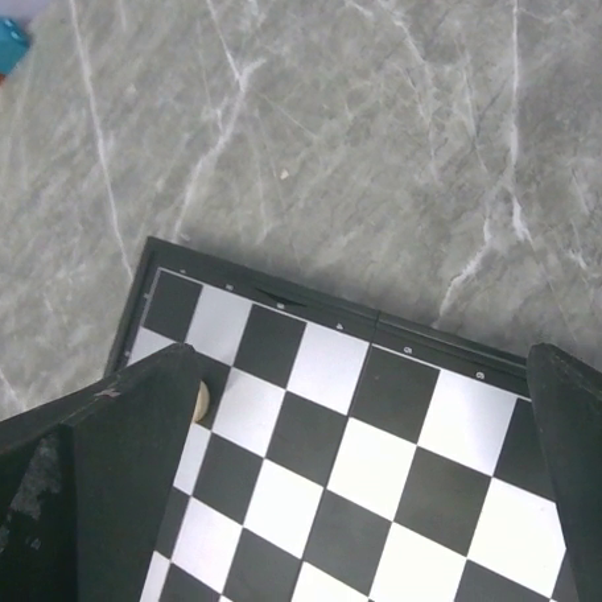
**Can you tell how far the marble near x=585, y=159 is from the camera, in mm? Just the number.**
265

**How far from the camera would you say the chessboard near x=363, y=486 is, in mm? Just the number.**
262

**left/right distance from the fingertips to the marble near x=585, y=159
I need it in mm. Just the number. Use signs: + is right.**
+101

